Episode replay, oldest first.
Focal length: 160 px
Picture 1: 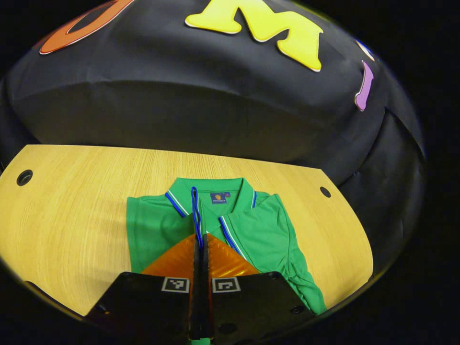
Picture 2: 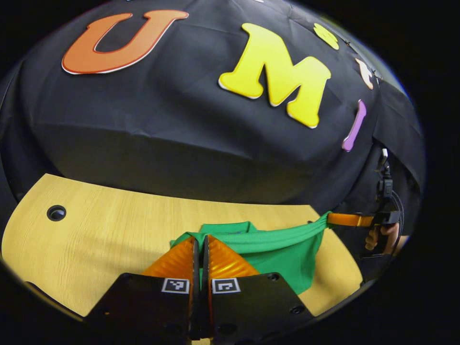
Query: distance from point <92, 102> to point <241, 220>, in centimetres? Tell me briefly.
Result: approx 50.5 cm
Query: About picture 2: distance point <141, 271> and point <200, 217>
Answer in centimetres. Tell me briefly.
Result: Roughly 21.4 cm.
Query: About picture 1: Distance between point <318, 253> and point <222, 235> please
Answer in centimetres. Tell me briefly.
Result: The distance is about 20.3 cm.
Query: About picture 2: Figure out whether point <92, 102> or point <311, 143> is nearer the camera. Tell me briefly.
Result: Point <92, 102> is nearer.
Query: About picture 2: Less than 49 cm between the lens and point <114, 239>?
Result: yes
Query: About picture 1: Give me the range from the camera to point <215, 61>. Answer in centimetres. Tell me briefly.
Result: I'd estimate 20.4 cm.
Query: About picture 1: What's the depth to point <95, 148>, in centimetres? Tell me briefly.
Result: Around 24.1 cm.
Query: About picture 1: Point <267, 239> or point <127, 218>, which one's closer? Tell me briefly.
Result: Point <127, 218> is closest.
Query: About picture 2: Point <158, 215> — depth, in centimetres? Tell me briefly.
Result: About 31.1 cm from the camera.
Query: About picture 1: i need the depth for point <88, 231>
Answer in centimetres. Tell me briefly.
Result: Approximately 12.0 cm.
